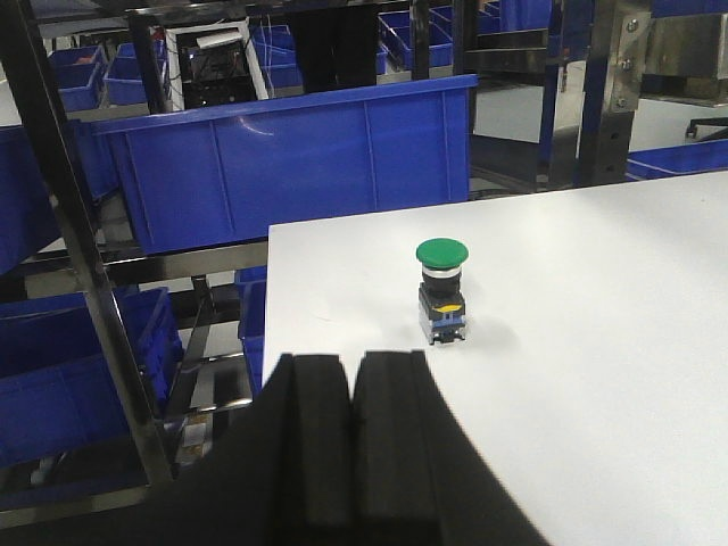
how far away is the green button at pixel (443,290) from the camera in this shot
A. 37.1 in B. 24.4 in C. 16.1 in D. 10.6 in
C
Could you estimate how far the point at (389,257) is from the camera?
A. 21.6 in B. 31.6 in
A
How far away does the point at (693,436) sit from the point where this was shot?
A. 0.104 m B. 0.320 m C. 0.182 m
B
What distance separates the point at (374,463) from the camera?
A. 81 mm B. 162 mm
A
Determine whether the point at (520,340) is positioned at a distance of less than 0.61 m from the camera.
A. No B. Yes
B
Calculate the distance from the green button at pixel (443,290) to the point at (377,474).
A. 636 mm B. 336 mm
B
